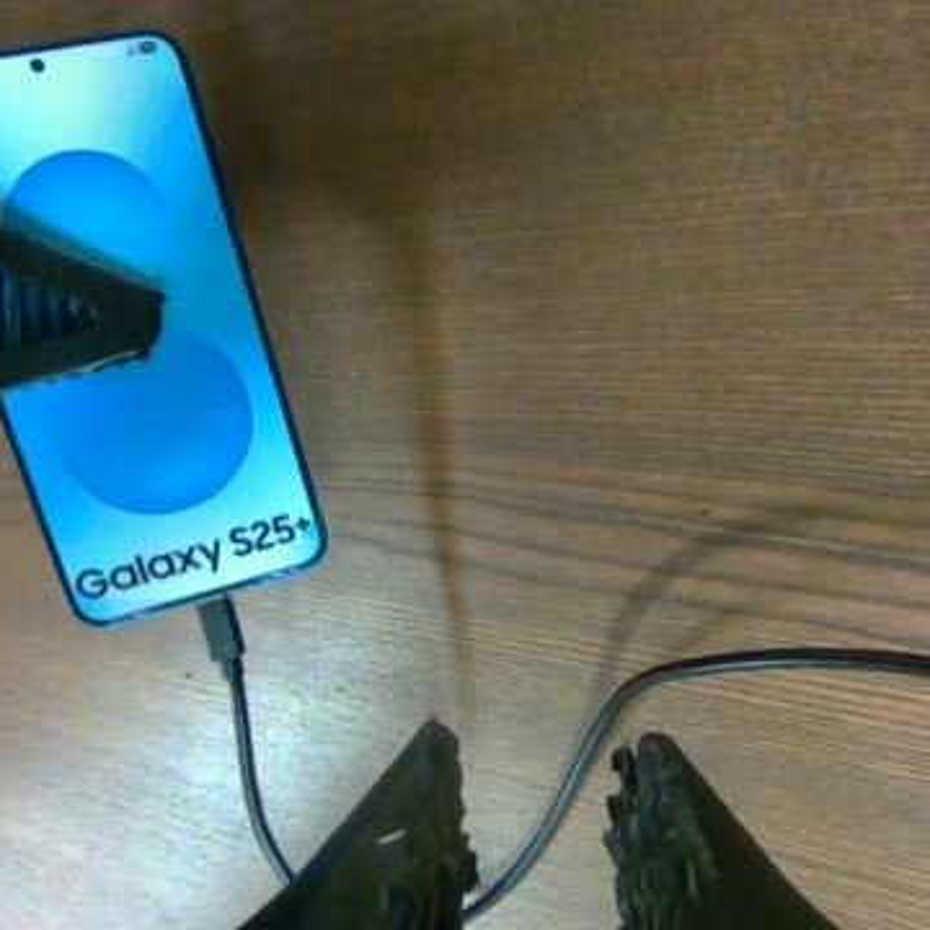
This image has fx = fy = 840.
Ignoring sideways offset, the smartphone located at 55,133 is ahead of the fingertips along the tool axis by 6.4 inches.
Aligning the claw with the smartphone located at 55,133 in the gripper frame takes 5.2 inches left and 2.3 inches up.
